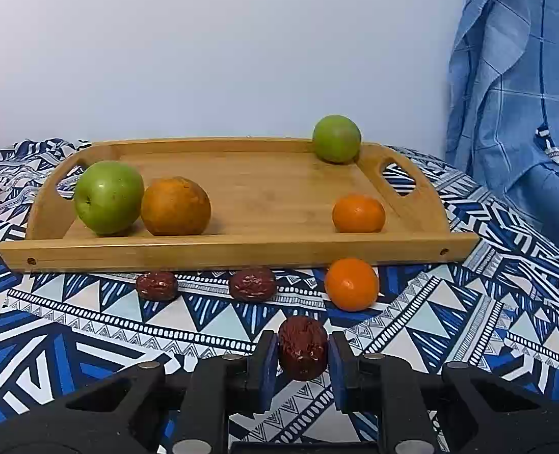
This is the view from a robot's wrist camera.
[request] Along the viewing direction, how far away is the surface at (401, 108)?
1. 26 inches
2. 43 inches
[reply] 1
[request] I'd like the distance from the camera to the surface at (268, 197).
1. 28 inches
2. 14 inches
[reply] 2
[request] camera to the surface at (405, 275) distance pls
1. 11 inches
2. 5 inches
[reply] 1
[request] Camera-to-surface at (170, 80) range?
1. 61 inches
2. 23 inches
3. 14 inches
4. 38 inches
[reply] 2
